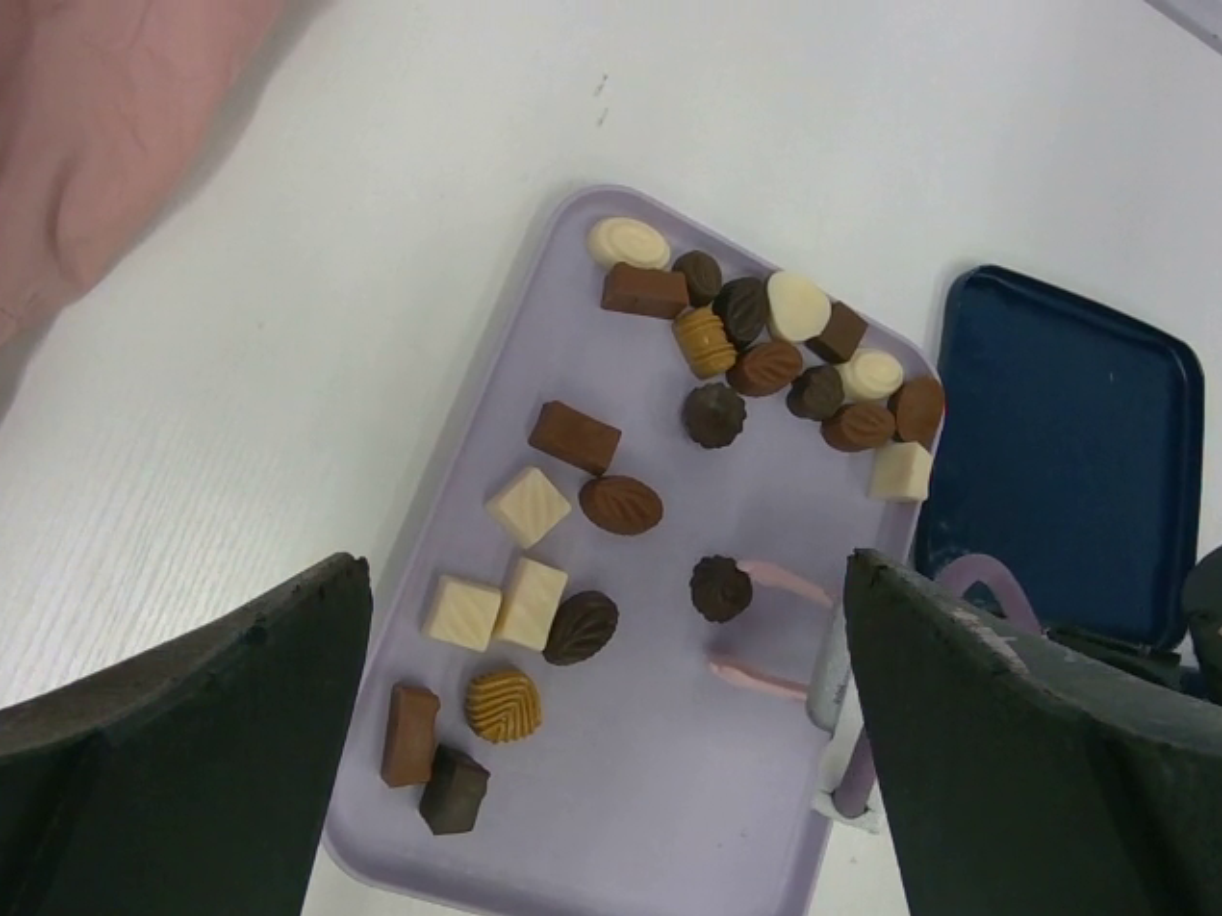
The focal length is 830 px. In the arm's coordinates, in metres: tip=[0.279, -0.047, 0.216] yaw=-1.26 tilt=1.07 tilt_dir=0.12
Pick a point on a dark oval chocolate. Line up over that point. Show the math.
Dark oval chocolate: at (587, 614)
Spot straight below the gripper: (450, 581)
Error right in the image ≈ 0.056 m
Error up in the image ≈ -0.014 m
Image right, in the arm's axes = (cos(yaw), sin(yaw)) = (cos(-1.26), sin(-1.26)) = (0.306, -0.952)
Image up, in the arm's axes = (-sin(yaw), cos(yaw)) = (0.952, 0.306)
Move = error right × image right + error up × image up = 0.056 × (0.306, -0.952) + (-0.014) × (0.952, 0.306) = (0.004, -0.058) m
Target = tip + move = (0.279, -0.047) + (0.004, -0.058) = (0.283, -0.105) m
Distance to move = √(0.004² + (-0.058)²) = 0.058 m
Lined up before the move (within 0.02 m)? 0.058 ≥ 0.02, so no
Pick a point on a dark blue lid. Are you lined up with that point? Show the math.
Dark blue lid: at (1069, 451)
Spot straight below the gripper: (450, 581)
Error right in the image ≈ 0.341 m
Error up in the image ≈ 0.070 m
Image right, in the arm's axes = (cos(yaw), sin(yaw)) = (cos(-1.26), sin(-1.26)) = (0.306, -0.952)
Image up, in the arm's axes = (-sin(yaw), cos(yaw)) = (0.952, 0.306)
Move = error right × image right + error up × image up = 0.341 × (0.306, -0.952) + 0.070 × (0.952, 0.306) = (0.171, -0.303) m
Target = tip + move = (0.279, -0.047) + (0.171, -0.303) = (0.450, -0.350) m
Distance to move = √(0.171² + (-0.303)²) = 0.348 m
Lined up (within 0.02 m)? 0.348 ≥ 0.02, so no
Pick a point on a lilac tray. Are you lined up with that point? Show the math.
Lilac tray: at (651, 826)
Spot straight below the gripper: (450, 581)
Error right in the image ≈ 0.090 m
Error up in the image ≈ -0.106 m
Image right, in the arm's axes = (cos(yaw), sin(yaw)) = (cos(-1.26), sin(-1.26)) = (0.306, -0.952)
Image up, in the arm's axes = (-sin(yaw), cos(yaw)) = (0.952, 0.306)
Move = error right × image right + error up × image up = 0.090 × (0.306, -0.952) + (-0.106) × (0.952, 0.306) = (-0.073, -0.118) m
Target = tip + move = (0.279, -0.047) + (-0.073, -0.118) = (0.206, -0.165) m
Distance to move = √((-0.073)² + (-0.118)²) = 0.139 m
Lined up (within 0.02 m)? 0.139 ≥ 0.02, so no
